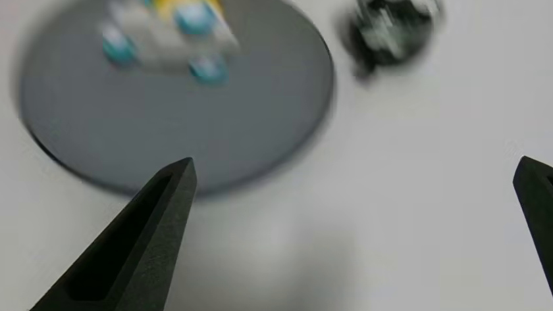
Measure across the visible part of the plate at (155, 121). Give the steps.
Physical size ≈ 21.5 cm
Opposite edges: (17, 88), (333, 82)
Apparent size = √((333 − 17)² + (88 − 82)²) = 316 px
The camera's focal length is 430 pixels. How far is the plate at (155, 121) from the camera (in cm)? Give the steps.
Depth = focal length × physical size / apparent size = 430 × 21.5 / 316 = 29.3 cm
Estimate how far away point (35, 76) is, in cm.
28.7
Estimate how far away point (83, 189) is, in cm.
26.6
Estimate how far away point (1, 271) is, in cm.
23.1
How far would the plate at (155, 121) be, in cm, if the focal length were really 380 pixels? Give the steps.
Depth = focal length × physical size / apparent size = 380 × 21.5 / 316 = 25.9 cm
